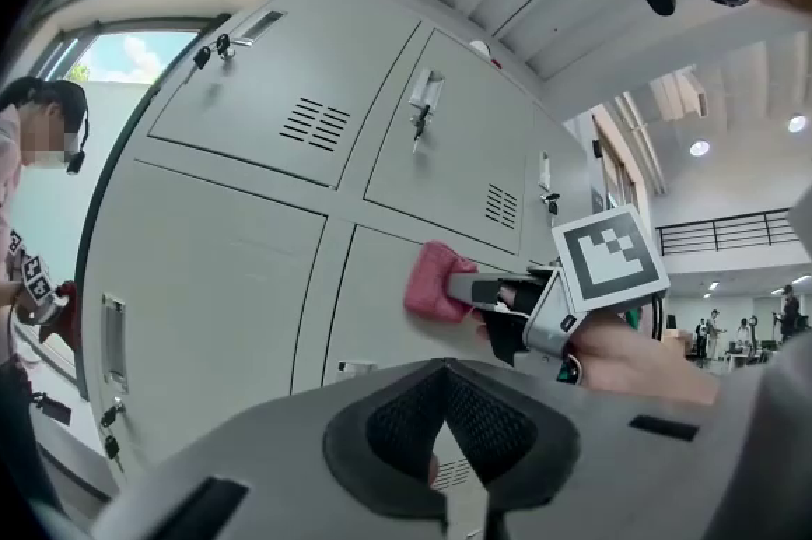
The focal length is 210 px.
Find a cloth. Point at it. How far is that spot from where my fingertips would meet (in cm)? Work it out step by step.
Where the fingertips would meet: pixel (452, 356), depth: about 11.0 cm
Cloth: pixel (427, 300), depth: about 21.6 cm
Forward = object depth - fingertip depth = 21.6 - 11.0 = 10.6 cm
Right of the fingertips: about -1.9 cm
Down from the fingertips: about -1.1 cm
Distance = sqrt(forward^2 + right^2 + down^2) = sqrt(10.6^2 + (-1.9)^2 + (-1.1)^2) = 10.8 cm
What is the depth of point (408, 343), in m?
0.24
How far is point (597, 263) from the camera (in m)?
0.12
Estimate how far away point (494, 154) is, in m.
0.34
